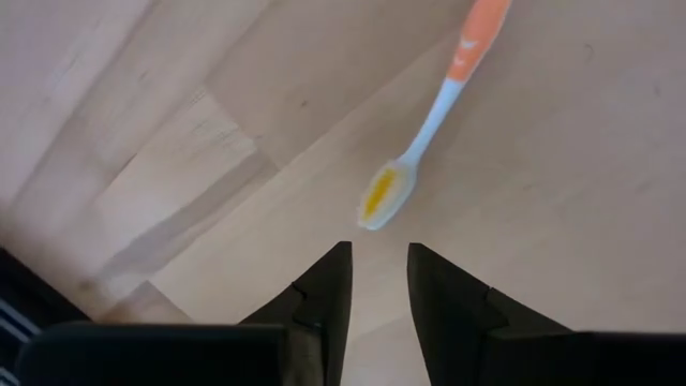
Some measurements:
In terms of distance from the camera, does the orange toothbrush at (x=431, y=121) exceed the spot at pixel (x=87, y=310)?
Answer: no
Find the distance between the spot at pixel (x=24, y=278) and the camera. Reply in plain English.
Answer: Roughly 7.7 in from the viewpoint.
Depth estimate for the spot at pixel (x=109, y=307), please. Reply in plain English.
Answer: 7.8 in from the camera.
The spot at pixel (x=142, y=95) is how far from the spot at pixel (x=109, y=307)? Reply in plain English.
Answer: ~5.1 in
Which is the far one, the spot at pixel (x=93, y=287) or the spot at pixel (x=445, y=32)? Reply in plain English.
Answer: The spot at pixel (x=93, y=287), by depth.
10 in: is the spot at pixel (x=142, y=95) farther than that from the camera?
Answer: no
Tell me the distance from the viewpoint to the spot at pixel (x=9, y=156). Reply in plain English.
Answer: Approximately 6.5 in.
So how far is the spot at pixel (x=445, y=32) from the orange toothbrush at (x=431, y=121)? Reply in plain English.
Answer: That's roughly 1.2 in.
